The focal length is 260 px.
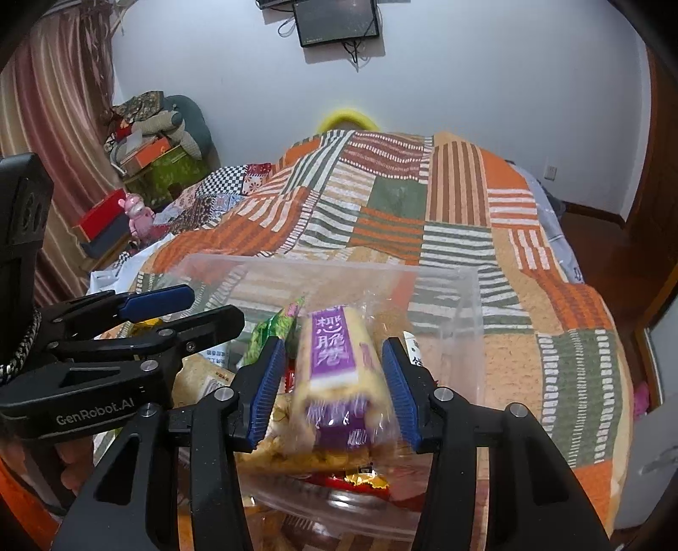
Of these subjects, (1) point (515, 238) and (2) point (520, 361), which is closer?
(2) point (520, 361)

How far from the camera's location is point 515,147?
42.96 inches

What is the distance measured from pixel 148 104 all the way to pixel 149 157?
0.56 meters

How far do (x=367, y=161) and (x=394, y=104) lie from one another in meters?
0.95

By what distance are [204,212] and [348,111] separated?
0.93 metres

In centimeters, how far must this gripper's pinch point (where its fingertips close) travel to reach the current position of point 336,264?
7.7

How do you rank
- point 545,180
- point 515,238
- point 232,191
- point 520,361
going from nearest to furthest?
point 520,361, point 515,238, point 232,191, point 545,180

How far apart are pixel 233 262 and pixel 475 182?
0.48 meters

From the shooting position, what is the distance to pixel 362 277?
186mm

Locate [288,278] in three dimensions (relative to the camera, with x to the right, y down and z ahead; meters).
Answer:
(-0.034, -0.002, 0.208)

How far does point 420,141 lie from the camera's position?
1.962 feet

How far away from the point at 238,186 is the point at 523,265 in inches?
37.12

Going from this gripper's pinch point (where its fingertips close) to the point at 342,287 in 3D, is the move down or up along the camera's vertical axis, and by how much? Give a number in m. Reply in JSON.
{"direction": "up", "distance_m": 0.032}

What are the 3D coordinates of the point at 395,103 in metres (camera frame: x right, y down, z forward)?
(0.340, -0.940, 1.126)

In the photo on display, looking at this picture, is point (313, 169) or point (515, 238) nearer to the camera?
point (515, 238)

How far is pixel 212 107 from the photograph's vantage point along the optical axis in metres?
1.28

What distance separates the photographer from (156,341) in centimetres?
9.1

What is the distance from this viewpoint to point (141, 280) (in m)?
0.35

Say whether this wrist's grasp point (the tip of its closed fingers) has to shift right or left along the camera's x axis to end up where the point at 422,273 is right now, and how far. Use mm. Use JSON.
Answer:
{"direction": "right", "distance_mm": 60}

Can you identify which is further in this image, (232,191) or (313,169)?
(232,191)

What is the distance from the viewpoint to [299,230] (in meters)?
0.43

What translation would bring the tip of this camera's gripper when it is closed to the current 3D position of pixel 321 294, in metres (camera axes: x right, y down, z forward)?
(-0.009, -0.026, 0.076)

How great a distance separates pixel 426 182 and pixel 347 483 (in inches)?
20.55

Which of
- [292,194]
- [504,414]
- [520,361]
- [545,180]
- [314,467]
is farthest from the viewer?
[545,180]

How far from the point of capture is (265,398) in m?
0.08

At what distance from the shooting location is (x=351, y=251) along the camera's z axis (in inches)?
14.81

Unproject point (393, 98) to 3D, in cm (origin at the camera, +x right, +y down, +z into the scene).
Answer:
(32.5, -96.4, 110.7)
